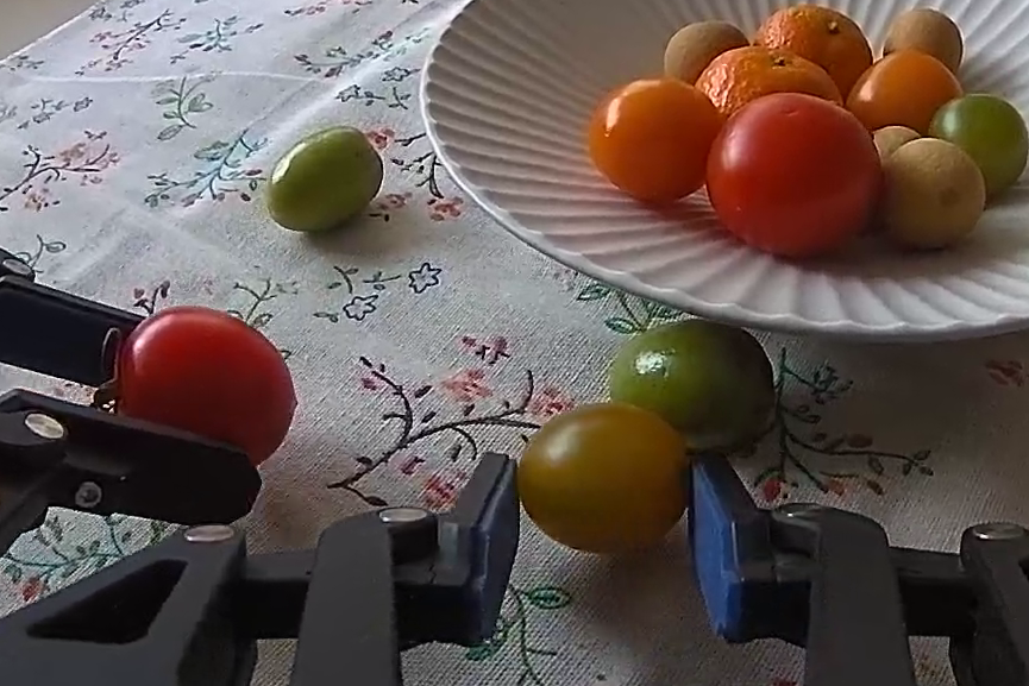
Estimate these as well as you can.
Can I get the width of the red tomato at <796, 167>? (Unit: centimeters)

3.7

Check whether the width of the green tomato at <326, 177> is under 2 cm. Reply YES or NO.

NO

Checking: how far is the green tomato at <326, 177> from my camera right now? (Unit: centimeters)

23.3

Camera-to-red tomato at <796, 167> range? (Unit: centimeters)

18.3

Ranking the plate at <525, 60> and the tan round fruit at <935, 183> by distance from the camera, which comes out farther?

plate

